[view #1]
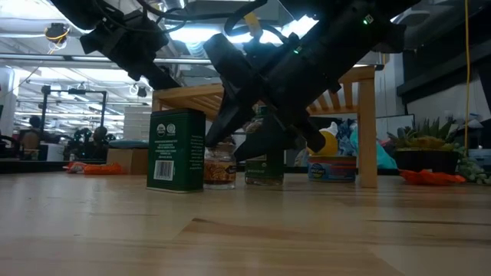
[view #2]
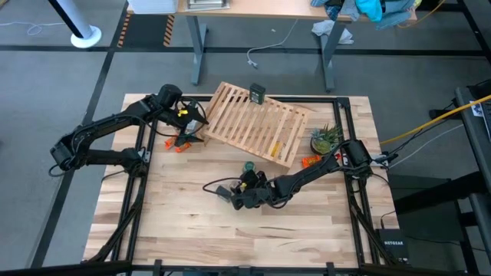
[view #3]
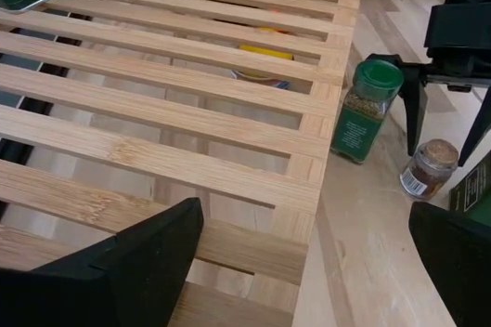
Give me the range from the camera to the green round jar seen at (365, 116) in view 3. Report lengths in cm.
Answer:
29.0 cm
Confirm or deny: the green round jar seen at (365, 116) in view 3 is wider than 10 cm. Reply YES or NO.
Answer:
NO
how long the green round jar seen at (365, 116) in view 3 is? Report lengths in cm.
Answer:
10.8 cm
